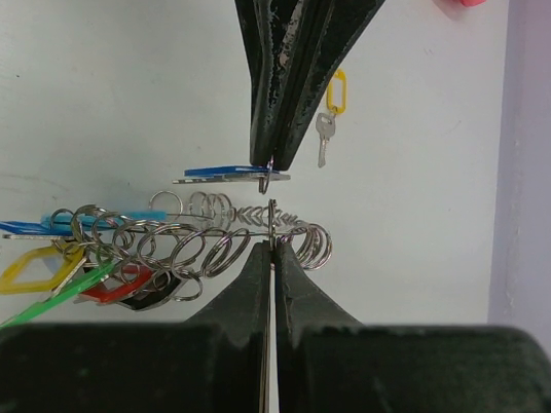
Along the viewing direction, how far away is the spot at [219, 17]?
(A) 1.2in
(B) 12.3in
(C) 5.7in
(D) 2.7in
(B)
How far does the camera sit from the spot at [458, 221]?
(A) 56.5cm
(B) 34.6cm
(A)
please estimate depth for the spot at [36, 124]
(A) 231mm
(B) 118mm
(A)
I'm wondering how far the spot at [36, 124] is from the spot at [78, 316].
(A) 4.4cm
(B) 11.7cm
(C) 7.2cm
(B)
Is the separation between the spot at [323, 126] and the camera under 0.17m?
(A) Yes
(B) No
(B)
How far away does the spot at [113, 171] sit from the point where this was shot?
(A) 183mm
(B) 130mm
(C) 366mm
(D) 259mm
(D)
